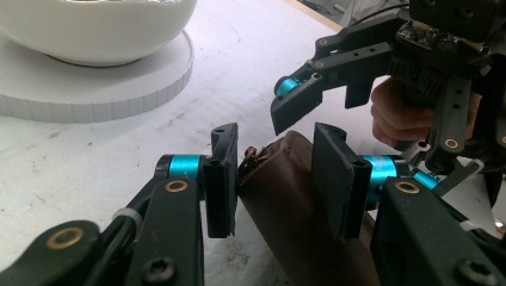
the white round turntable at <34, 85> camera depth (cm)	14.7
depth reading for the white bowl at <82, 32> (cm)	13.2
